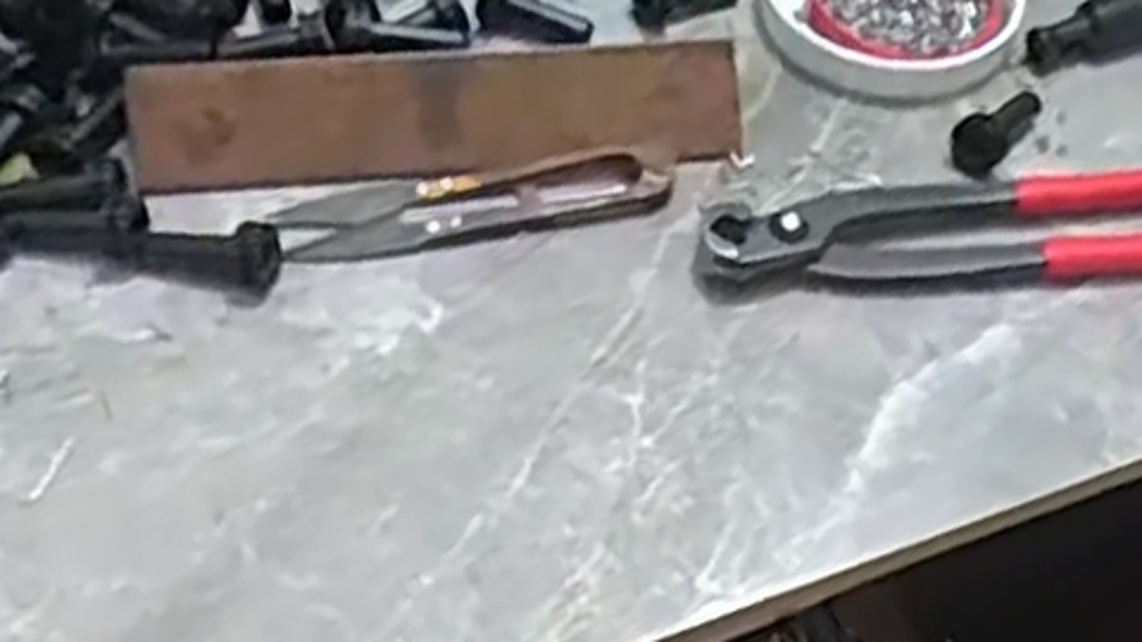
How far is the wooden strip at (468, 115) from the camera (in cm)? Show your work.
Endpoints: (129, 131), (739, 95)
True size ≈ 18.5 cm
Apparent size = √((739 − 129)² + (131 − 95)²) = 611 px
Focal length ≈ 1540 px
Depth = focal length × true size / apparent size = 1540 × 18.5 / 611 = 46.6 cm
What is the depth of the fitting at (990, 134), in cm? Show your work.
Endpoints: (954, 167), (1031, 90)
True size ≈ 3.5 cm
Apparent size = √((1031 − 954)² + (167 − 90)²) = 109 px
Depth = focal length × true size / apparent size = 1540 × 3.5 / 109 = 49.4 cm
